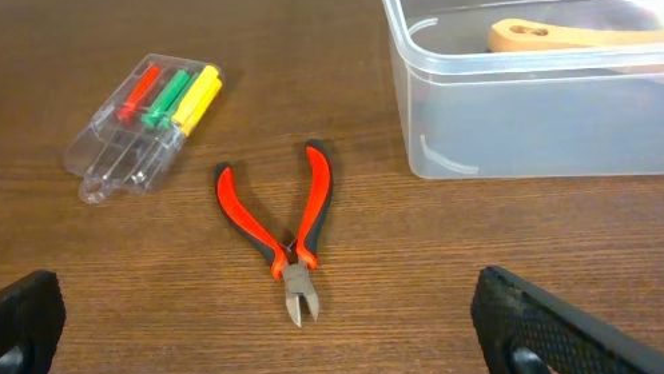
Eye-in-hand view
**Rotate this image 180 degrees: would the pliers seen at column 314, row 207 then appear higher than the wooden utensil seen at column 591, row 35?**
yes

**Compared with the wooden utensil seen at column 591, row 35, which side edge of the frame is the pliers seen at column 314, row 207 closer to, left or right?**
left

**If this photo were turned upside down, would the pliers seen at column 314, row 207 show up to the left or right of the wooden utensil seen at column 591, row 35?**
right

